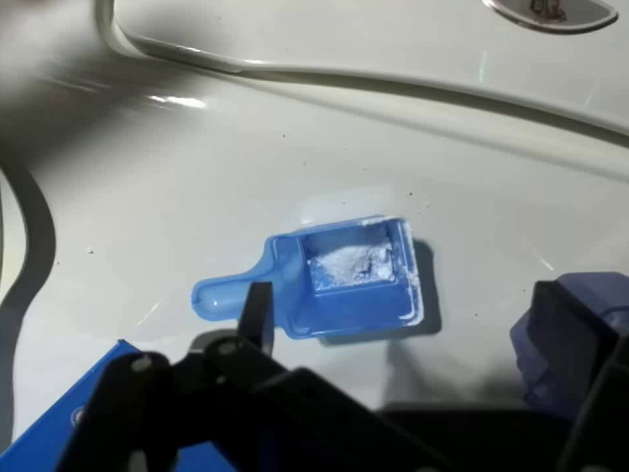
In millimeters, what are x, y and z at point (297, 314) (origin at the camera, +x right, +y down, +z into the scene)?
(-10, 46, 280)

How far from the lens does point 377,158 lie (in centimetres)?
28.6

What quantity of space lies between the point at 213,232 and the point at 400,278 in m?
0.122

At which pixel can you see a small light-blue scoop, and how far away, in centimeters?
[344,315], 27.8 centimeters

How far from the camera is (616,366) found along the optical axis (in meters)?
0.101

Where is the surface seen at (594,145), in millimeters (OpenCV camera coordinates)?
(159, -52, 274)

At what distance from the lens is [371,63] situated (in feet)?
0.905

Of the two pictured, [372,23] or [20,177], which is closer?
[372,23]

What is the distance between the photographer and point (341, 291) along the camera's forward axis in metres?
0.286

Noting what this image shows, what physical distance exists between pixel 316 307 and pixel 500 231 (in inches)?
4.73

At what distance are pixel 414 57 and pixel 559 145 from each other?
97 mm

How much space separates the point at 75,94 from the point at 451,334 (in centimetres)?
28.0

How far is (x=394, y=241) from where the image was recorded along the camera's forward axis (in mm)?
278

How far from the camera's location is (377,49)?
10.81 inches

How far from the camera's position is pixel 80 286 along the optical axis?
0.329m

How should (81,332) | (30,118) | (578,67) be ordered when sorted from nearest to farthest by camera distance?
1. (578,67)
2. (30,118)
3. (81,332)

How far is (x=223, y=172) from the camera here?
298 millimetres

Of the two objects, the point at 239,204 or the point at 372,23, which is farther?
the point at 239,204
